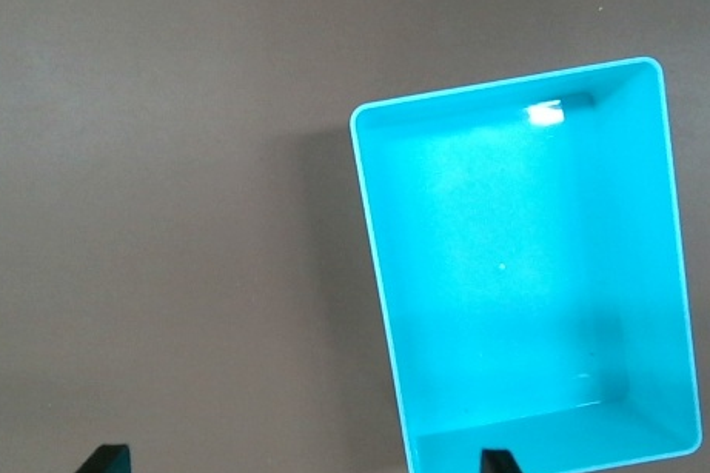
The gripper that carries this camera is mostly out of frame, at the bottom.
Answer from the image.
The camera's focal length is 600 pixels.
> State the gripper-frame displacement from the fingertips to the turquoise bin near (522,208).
Right: 17.5 cm; up: 4.8 cm; forward: 39.8 cm
